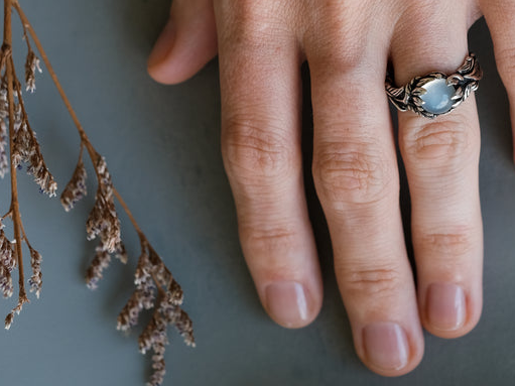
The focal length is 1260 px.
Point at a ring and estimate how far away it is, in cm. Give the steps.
Position in the image: (436, 90)
Endpoints: (393, 104), (481, 76)
Apparent size = √((481 − 393)² + (104 − 76)²) = 92 px
Physical size ≈ 2.2 cm
Depth = focal length × physical size ÷ apparent size = 1260 × 2.2 ÷ 92 = 30.1 cm
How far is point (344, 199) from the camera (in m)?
0.304
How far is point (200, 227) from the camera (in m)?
0.326
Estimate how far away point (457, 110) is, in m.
0.305
